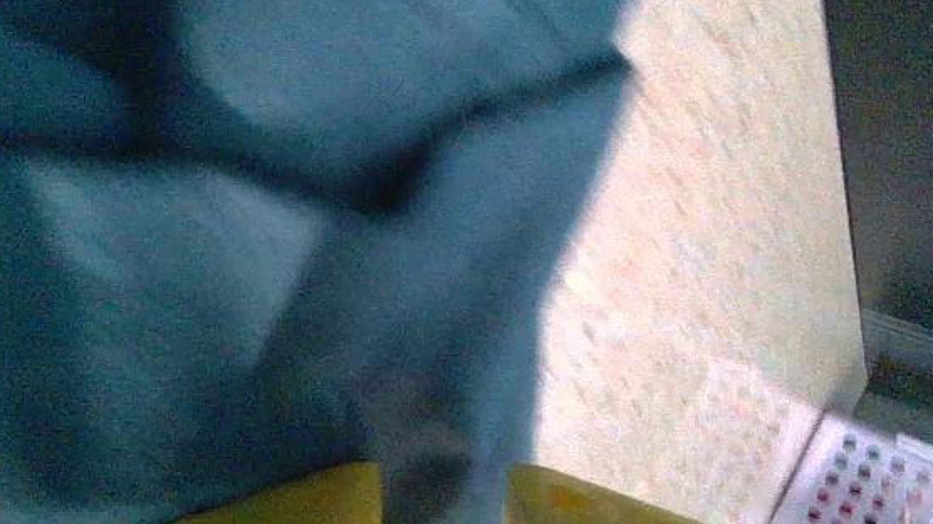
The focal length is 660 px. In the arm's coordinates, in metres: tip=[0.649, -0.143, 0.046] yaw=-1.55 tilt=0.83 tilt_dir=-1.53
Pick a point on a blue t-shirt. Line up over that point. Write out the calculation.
Blue t-shirt: pixel (230, 190)
Going straight down, the gripper lands at: (369, 445)
Offset right in the image: about -0.014 m
Offset up in the image: about 0.045 m
Image right, in the arm's axes = (cos(yaw), sin(yaw)) = (cos(-1.55), sin(-1.55)) = (0.021, -1.000)
Image up, in the arm's axes = (-sin(yaw), cos(yaw)) = (1.000, 0.021)
Move = offset right * image right + offset up * image up = -0.014 * (0.021, -1.000) + 0.045 * (1.000, 0.021) = (0.045, 0.015) m
Goal = tip + move = (0.649, -0.143) + (0.045, 0.015) = (0.694, -0.128) m
Distance to move = sqrt(0.045^2 + 0.015^2) = 0.047 m
Lined up to begin with (within 0.02 m)? 0.047 >= 0.02, so no
